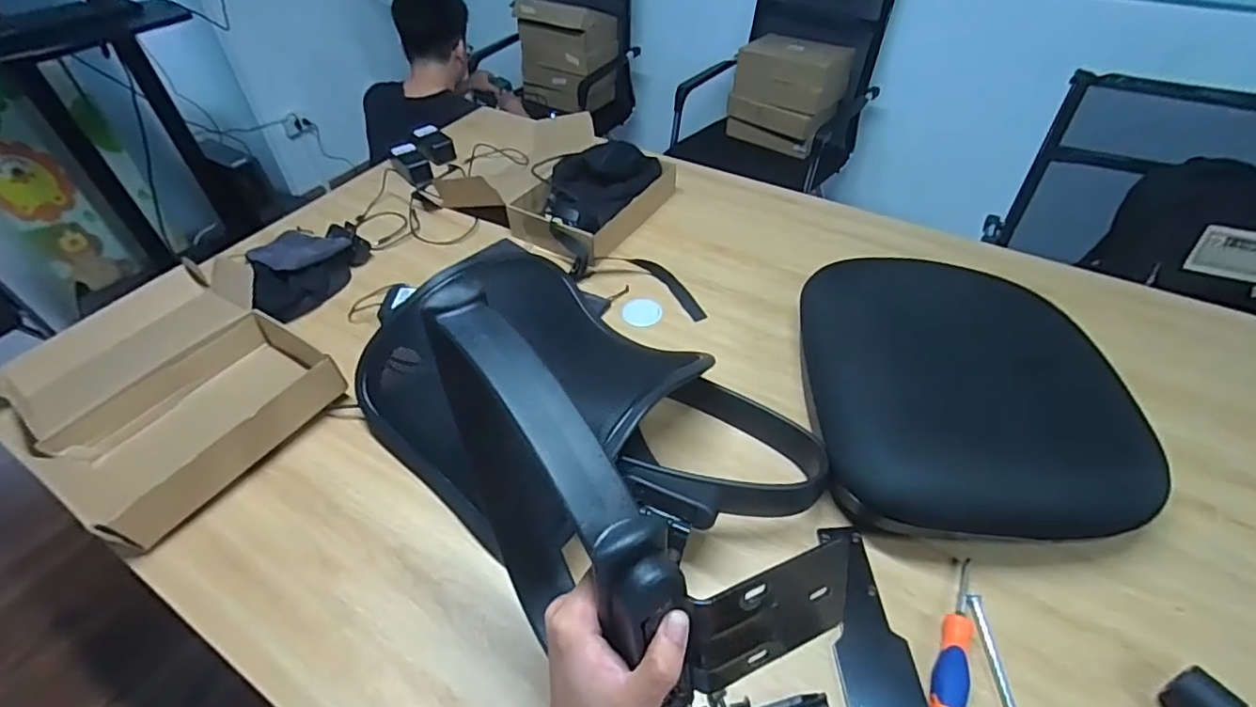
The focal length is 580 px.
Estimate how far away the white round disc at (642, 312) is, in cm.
99.0
